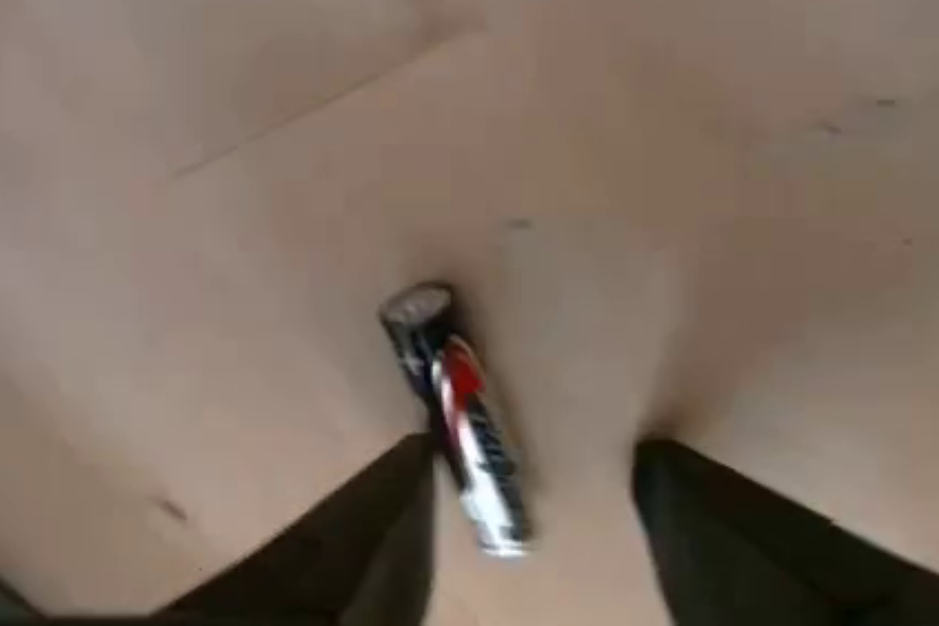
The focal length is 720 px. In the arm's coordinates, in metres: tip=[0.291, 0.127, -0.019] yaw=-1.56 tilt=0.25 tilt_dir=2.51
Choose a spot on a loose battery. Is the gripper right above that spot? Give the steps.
Loose battery: at (458, 418)
Going straight down, the gripper lands at: (558, 463)
Offset right in the image ≈ -0.011 m
Offset up in the image ≈ 0.023 m
Image right, in the arm's axes = (cos(yaw), sin(yaw)) = (cos(-1.56), sin(-1.56)) = (0.011, -1.000)
Image up, in the arm's axes = (-sin(yaw), cos(yaw)) = (1.000, 0.011)
Move = offset right × image right + offset up × image up = -0.011 × (0.011, -1.000) + 0.023 × (1.000, 0.011) = (0.023, 0.011) m
New position = tip + move = (0.291, 0.127) + (0.023, 0.011) = (0.314, 0.138) m
Distance to move = √(0.023² + 0.011²) = 0.025 m
Lined up (within 0.02 m)? 0.025 ≥ 0.02, so no
